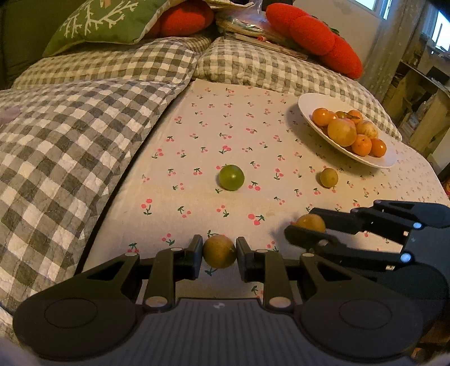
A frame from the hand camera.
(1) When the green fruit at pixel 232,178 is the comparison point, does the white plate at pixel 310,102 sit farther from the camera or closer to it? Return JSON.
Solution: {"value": "farther"}
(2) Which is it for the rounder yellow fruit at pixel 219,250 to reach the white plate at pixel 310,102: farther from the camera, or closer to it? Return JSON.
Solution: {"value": "farther"}
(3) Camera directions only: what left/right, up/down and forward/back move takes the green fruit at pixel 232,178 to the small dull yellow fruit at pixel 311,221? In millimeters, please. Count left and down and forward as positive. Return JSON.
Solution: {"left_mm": -66, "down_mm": 40, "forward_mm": -53}
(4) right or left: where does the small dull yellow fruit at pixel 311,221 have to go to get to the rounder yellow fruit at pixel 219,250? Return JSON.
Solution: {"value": "left"}
